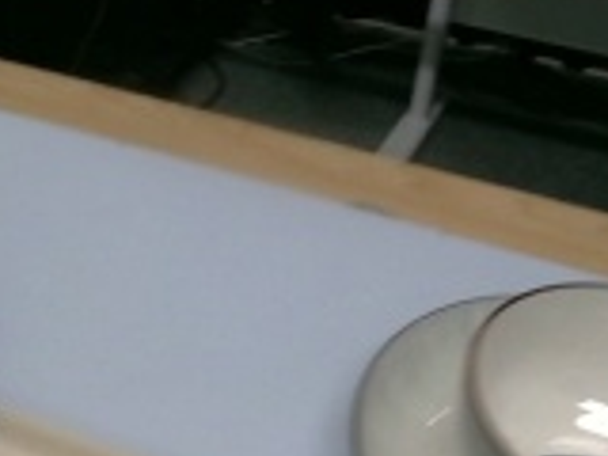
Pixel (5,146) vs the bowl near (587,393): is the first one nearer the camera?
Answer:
no
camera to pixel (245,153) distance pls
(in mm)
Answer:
550 mm, roughly.
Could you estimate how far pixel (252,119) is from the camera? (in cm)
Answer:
Estimated at 186.2 cm.
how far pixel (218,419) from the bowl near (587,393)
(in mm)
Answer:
It comes to 142 mm.
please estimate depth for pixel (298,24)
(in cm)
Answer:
It's roughly 220.2 cm from the lens.
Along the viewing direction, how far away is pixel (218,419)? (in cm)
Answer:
About 33.4 cm.
